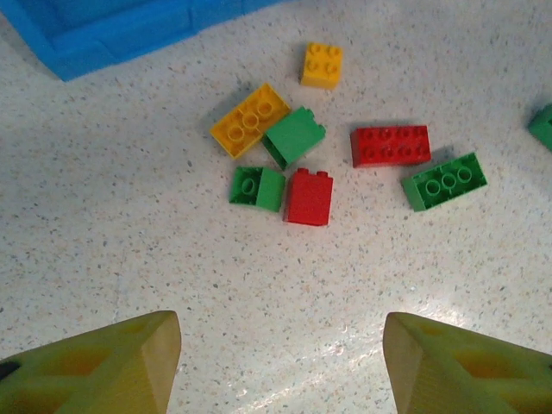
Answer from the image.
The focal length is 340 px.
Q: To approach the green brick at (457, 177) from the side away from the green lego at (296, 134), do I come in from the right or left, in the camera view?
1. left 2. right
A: 2
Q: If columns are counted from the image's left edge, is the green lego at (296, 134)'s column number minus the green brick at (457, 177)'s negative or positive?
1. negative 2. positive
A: 1
